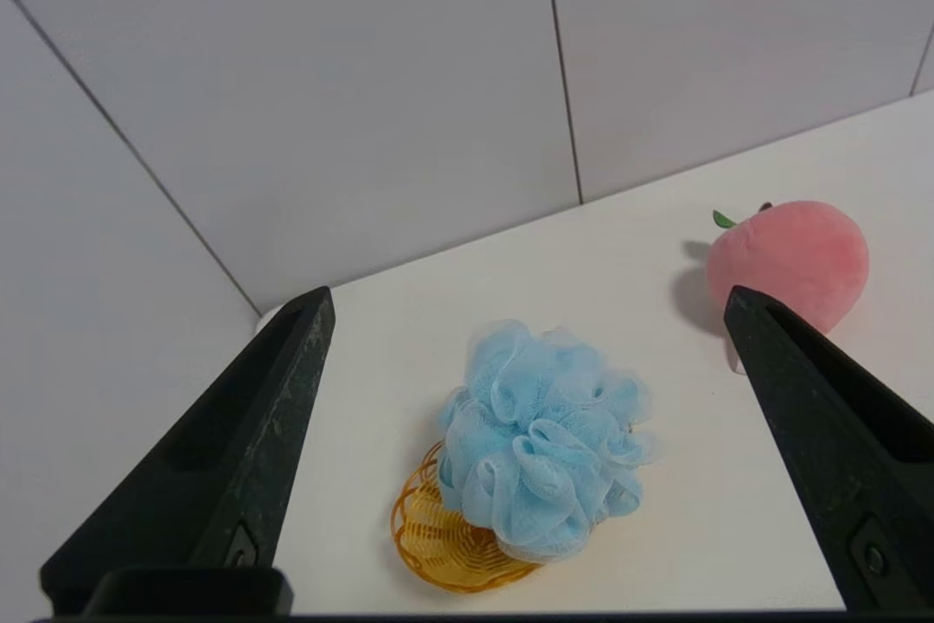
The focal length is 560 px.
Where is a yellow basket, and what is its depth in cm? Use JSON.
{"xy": [449, 550], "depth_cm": 37.0}
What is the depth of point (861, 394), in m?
0.09
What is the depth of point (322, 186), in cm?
56.4
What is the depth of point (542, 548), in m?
0.32
